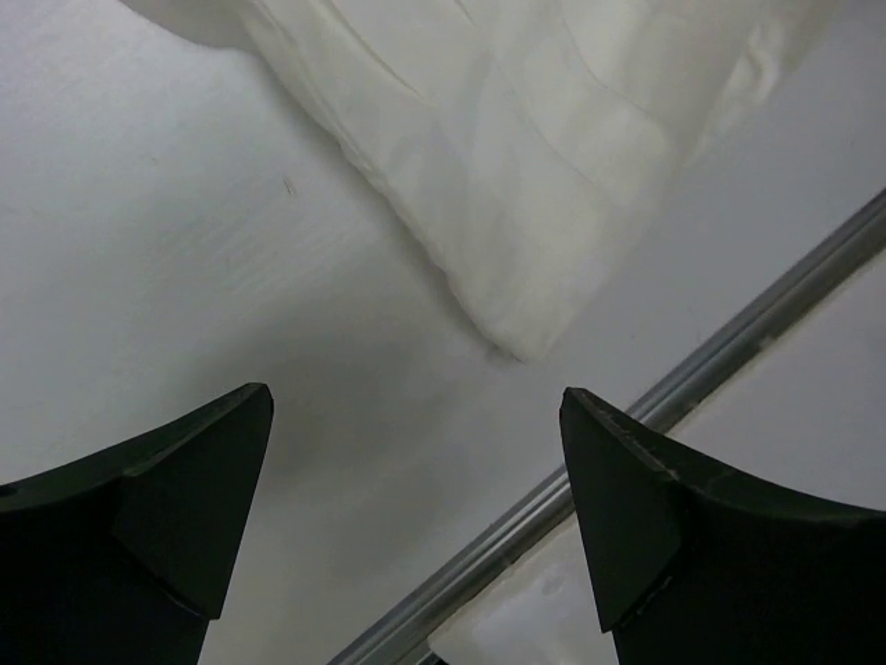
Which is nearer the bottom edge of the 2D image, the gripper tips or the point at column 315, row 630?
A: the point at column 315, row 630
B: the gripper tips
A
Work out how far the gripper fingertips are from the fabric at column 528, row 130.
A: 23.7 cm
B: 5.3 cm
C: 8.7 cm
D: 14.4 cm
D
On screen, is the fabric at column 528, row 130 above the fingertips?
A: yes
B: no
A
